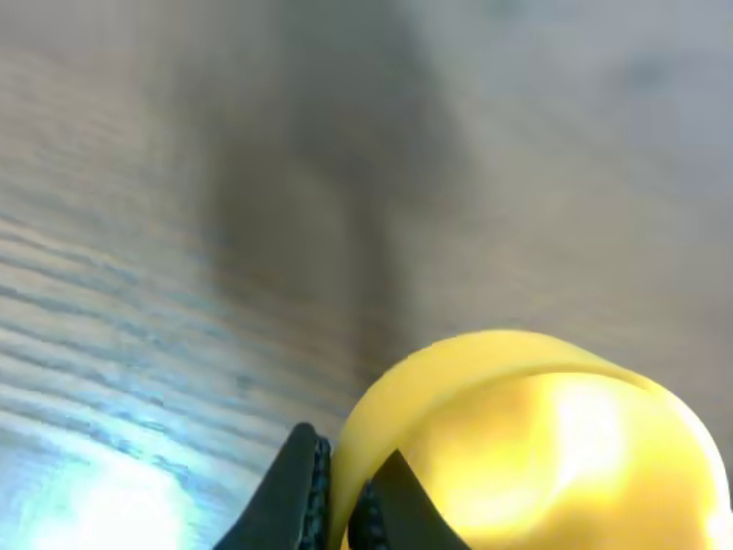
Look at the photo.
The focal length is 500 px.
**the depth at point (182, 301)? Give it in cm. Roughly is fine. Just the number.**
21

**the depth at point (417, 286)? Give it in cm. Roughly is fine. Just the number.**
24

**the depth at point (118, 251)? Give it in cm. Roughly is fine. Just the number.**
20

**the depth at point (248, 133)? Give it in cm. Roughly is fine. Just the number.**
22

